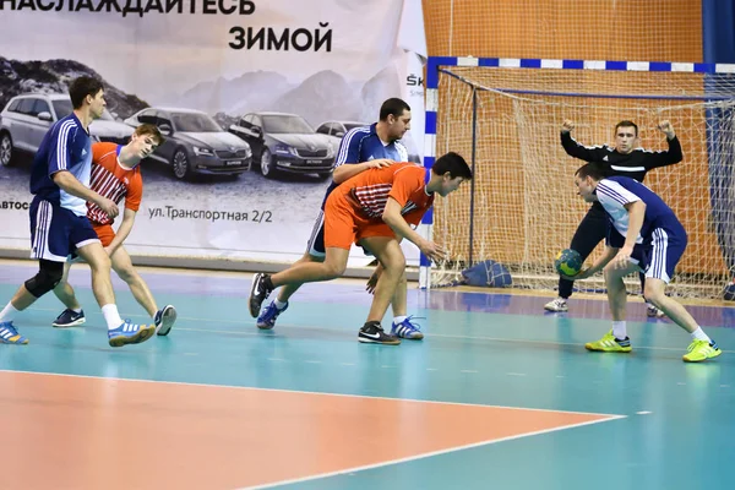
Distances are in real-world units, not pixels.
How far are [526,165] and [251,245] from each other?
3.53 metres

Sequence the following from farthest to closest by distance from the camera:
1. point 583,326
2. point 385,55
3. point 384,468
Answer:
point 385,55 → point 583,326 → point 384,468

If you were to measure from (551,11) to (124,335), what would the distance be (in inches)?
599

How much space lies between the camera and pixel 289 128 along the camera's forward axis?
2660 centimetres

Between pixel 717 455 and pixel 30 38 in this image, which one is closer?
pixel 717 455

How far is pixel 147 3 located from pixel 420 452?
19200 mm

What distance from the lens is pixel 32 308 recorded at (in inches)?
709

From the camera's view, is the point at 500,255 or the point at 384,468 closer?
the point at 384,468

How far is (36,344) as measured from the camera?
1416 centimetres

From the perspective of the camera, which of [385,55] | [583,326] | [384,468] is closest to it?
[384,468]

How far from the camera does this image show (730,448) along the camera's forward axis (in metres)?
9.28

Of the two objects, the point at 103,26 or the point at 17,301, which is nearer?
the point at 17,301

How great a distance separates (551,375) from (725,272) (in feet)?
40.5

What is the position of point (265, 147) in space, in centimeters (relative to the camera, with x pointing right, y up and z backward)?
(-124, 118, -2675)

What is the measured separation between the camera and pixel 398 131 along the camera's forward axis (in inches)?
609

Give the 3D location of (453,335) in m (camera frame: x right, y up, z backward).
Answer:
(0.65, -0.68, -16.65)

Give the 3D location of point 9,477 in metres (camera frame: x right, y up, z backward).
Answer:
(-1.25, -0.81, -7.68)

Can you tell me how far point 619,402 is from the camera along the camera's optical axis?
37.1 ft

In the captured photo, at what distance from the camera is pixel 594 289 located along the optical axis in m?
24.7

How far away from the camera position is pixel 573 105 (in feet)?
86.0

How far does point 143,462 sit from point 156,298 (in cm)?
1220

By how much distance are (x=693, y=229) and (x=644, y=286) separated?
39.6 ft

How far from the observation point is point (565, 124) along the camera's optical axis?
19.0 metres
